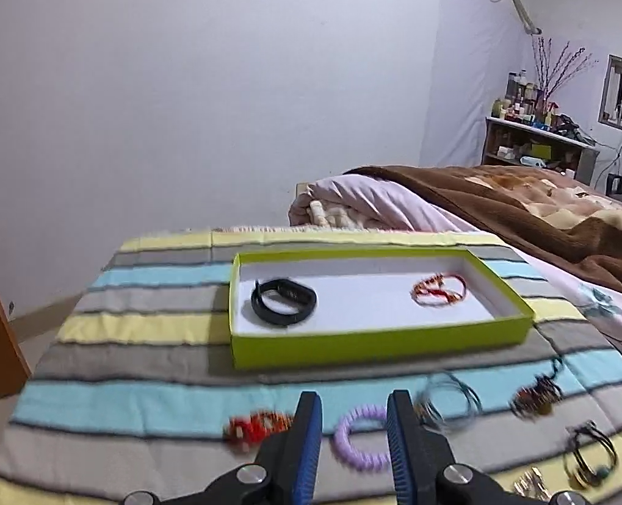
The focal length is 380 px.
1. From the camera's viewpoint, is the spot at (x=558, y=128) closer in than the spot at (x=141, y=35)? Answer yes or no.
no
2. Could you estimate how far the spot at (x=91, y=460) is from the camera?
~7.5in
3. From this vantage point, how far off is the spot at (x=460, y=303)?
~15.0in
